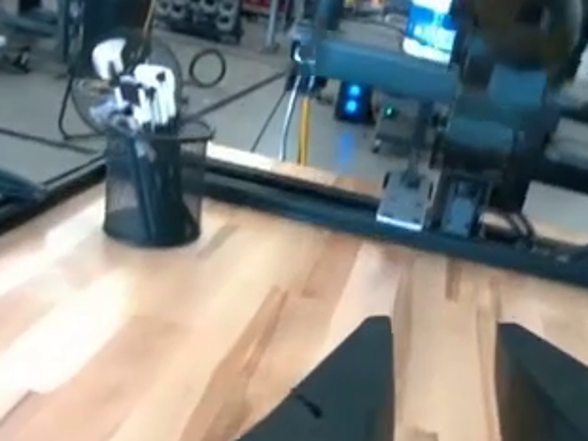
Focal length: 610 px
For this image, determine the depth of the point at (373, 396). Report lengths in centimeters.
around 7.4 cm

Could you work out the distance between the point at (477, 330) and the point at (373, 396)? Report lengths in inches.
around 17.3 in

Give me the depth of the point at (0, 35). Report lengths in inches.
around 158.7 in

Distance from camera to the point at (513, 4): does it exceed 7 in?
yep

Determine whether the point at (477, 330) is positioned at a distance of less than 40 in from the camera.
yep

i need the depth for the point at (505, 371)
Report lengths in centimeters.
around 9.0 cm

